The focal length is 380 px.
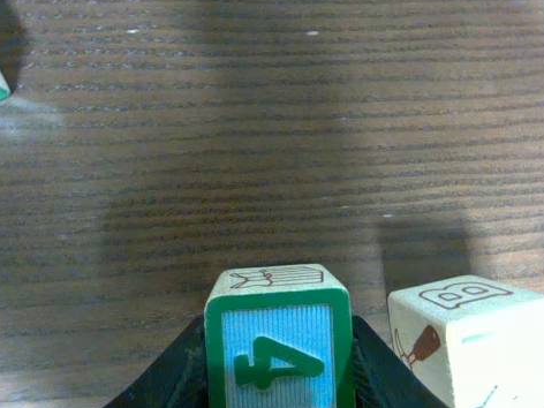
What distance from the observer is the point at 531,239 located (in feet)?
0.391

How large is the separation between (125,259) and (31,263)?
0.023 meters

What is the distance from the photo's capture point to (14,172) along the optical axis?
0.097 metres

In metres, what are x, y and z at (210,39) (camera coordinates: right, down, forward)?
(-0.017, -0.046, 0.104)

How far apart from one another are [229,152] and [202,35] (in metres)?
0.033

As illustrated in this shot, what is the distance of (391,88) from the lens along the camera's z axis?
112mm

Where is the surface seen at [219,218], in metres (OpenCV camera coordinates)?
(-0.015, 0.004, 0.105)

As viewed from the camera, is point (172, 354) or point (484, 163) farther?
point (484, 163)

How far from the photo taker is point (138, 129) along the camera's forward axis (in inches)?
4.00

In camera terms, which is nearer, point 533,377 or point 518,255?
point 533,377

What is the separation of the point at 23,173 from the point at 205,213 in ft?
0.157

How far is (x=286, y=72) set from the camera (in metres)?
0.107

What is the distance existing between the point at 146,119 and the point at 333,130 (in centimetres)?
5.2

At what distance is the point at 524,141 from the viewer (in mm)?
119

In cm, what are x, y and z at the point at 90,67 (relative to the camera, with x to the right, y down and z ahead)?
(-4.8, -3.6, 10.0)

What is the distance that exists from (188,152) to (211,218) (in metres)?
0.019

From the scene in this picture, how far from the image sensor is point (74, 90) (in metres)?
0.099

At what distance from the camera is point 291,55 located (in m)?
0.108

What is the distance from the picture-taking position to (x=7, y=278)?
0.318ft

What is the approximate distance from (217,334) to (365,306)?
55 mm
